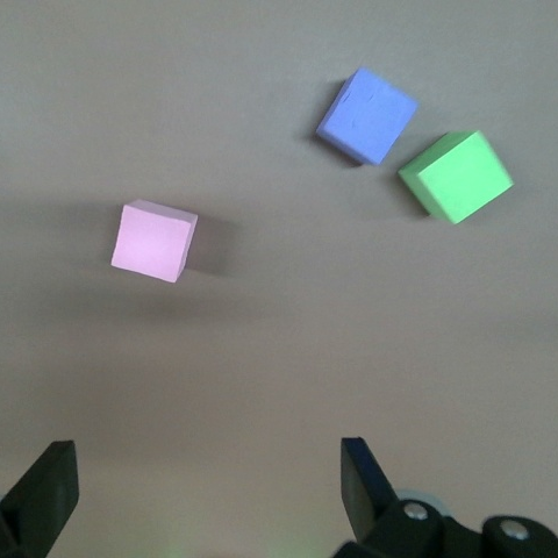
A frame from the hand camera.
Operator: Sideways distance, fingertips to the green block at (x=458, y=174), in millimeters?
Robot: 202 millimeters right.
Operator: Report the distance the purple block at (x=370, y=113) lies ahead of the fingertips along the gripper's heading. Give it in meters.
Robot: 0.233 meters.
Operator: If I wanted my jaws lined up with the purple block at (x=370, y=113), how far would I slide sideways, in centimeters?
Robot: 12.2 centimeters right.
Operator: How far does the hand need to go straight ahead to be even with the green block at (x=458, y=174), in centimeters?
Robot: 23.7 centimeters.
